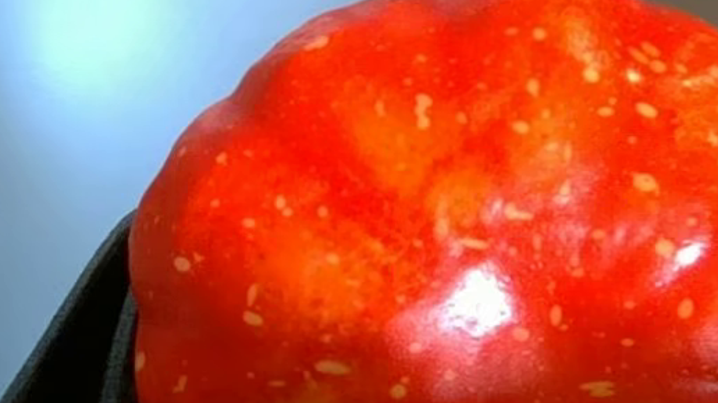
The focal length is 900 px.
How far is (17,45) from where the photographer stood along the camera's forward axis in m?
0.531

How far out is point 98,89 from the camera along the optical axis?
568mm

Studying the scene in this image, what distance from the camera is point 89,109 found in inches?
22.60

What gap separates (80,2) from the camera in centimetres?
53.1

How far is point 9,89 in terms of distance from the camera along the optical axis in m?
0.545

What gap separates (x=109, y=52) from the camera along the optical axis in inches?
21.92

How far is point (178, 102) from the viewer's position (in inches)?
23.41

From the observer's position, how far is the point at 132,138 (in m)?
0.598

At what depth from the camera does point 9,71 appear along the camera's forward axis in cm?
53.9
